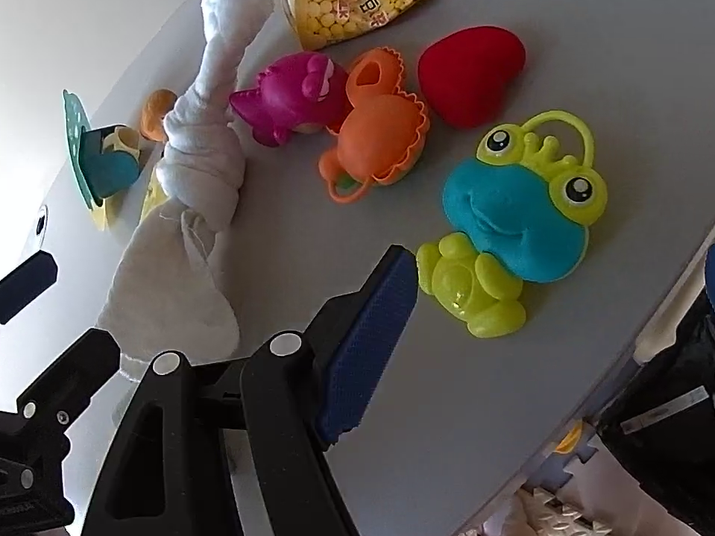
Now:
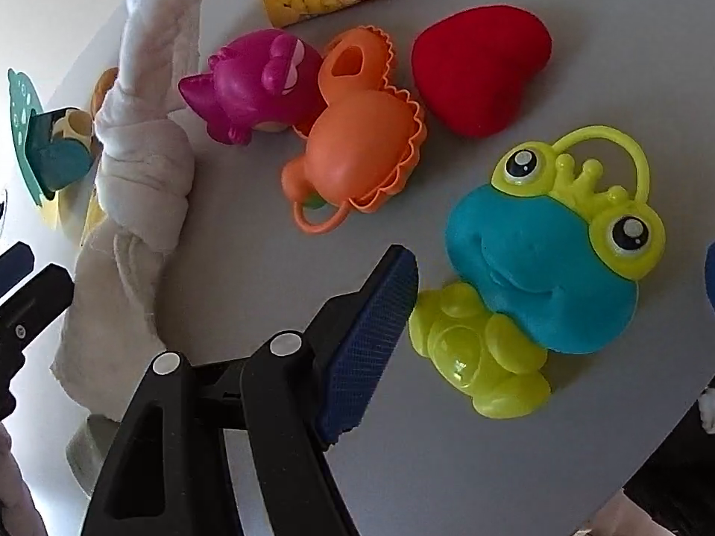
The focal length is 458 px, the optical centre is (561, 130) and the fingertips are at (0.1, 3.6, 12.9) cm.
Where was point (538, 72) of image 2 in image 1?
[516, 77]
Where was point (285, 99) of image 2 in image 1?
[320, 105]
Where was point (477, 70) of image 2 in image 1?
[466, 76]
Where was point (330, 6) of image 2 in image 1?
[351, 32]
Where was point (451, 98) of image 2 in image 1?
[448, 99]
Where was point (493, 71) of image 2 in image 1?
[480, 77]
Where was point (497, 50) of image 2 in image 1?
[484, 60]
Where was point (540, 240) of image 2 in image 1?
[513, 196]
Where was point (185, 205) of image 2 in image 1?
[236, 196]
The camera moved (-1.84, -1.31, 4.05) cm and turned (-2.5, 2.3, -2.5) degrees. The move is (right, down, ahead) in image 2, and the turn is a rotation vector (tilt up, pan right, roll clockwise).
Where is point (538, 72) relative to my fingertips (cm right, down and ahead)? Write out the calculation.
In image 1: (516, 77)
Lens distortion: small
With the camera's turn undone = (516, 77) rotated by (2.5, -2.3, 2.5) degrees = (500, 54)
Disparity in x = 500 - 538 = -38 px
Pixels from centre = 500 - 561 = -61 px
Depth = (focal length · move right - pixels from centre · move ahead) / disparity = (458 · (-1.84) - (-61) · 4.05) / (-38) = (-842.72 - (-247.05)) / (-38) = -595.67 / (-38) = 15.7 cm
Right of the camera = (x - centre x) · depth / focal length = (538 - 561) · 15.7 / 458 = -0.8 cm
Down from the camera = (y - centre y) · depth / focal length = (72 - 130) · 15.7 / 458 = -2.0 cm
From the fingertips = (right, down, depth) - fingertips = (-0.8, -2.0, 15.7) - (0.1, 3.6, 12.9) = (-0.9, -5.6, 2.8) cm
Between the fingers? no
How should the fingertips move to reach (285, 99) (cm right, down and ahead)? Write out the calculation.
In image 1: (320, 105)
Lens distortion: noticeable, but triangulation still works here
With the camera's turn undone = (320, 105) rotated by (2.5, -2.3, 2.5) degrees = (297, 73)
Disparity in y = 73 - 99 = -26 px
Pixels from centre = 73 - 130 = -57 px
Depth = (focal length · move down - pixels from centre · move ahead) / disparity = (458 · (-1.31) - (-57) · 4.05) / (-26) = (-599.98 - (-230.85)) / (-26) = -369.13 / (-26) = 14.2 cm
Right of the camera ≈ -9.8 cm
Down from the camera ≈ -1.1 cm
From the fingertips = (right, down, depth) - fingertips = (-9.8, -1.1, 14.2) - (0.1, 3.6, 12.9) = (-9.9, -4.7, 1.3) cm
Between the fingers? no
